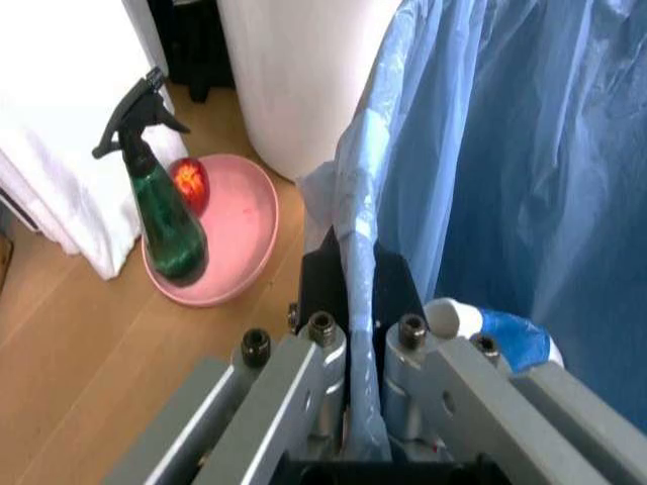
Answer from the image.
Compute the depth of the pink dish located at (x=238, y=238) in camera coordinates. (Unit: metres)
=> around 0.508 metres
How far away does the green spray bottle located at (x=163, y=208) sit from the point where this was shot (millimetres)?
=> around 402 millimetres
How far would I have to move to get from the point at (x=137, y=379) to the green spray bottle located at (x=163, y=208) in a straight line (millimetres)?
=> around 179 millimetres
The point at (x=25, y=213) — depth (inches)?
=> around 18.8 inches
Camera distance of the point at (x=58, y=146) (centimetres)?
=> around 37.3 centimetres
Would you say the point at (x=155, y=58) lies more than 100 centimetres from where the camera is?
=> no
